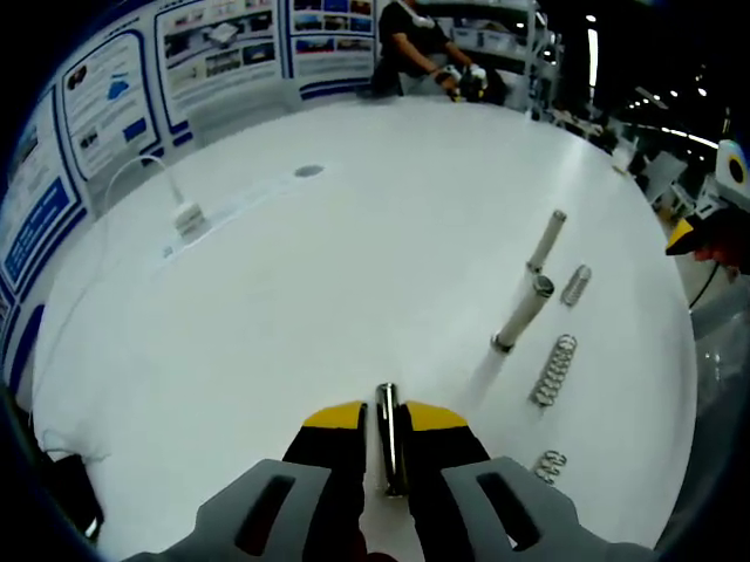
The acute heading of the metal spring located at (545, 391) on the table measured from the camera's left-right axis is 49°.
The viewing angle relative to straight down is 41°.
